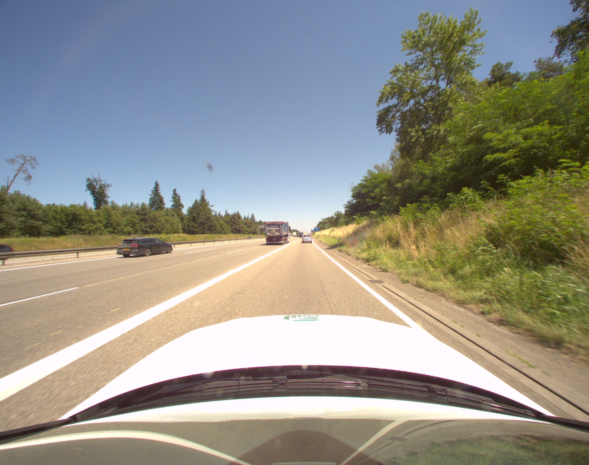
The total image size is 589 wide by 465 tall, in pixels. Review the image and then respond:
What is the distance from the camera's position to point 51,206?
170 ft

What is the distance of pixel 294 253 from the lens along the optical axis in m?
17.3

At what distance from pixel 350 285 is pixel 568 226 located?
15.0 feet

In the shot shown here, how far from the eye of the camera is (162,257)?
608 inches

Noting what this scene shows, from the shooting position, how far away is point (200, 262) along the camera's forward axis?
12236 millimetres

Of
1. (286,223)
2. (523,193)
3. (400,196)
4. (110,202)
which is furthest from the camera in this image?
(110,202)

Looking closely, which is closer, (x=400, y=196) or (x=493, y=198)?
(x=493, y=198)

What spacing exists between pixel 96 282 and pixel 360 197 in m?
39.9

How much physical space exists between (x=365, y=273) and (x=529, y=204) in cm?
491

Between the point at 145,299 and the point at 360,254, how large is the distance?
10332 mm

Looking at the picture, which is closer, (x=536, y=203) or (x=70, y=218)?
(x=536, y=203)

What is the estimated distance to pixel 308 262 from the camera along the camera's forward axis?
38.2ft

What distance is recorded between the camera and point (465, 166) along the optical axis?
37.1 ft

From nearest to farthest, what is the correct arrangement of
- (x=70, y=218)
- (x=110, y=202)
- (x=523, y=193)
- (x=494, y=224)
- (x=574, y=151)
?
(x=494, y=224) < (x=523, y=193) < (x=574, y=151) < (x=70, y=218) < (x=110, y=202)

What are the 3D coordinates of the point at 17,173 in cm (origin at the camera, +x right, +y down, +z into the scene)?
(-7747, -1568, 6082)

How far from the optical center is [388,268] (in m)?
8.31

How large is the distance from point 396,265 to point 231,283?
20.1 feet

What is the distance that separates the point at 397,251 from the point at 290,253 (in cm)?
838

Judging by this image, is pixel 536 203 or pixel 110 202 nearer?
pixel 536 203

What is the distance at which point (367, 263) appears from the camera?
403 inches

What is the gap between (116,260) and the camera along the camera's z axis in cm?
1373

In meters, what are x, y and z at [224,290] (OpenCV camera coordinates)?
(-1.99, 1.59, 5.94)

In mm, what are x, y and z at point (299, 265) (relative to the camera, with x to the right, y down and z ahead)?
(46, 1613, 10366)
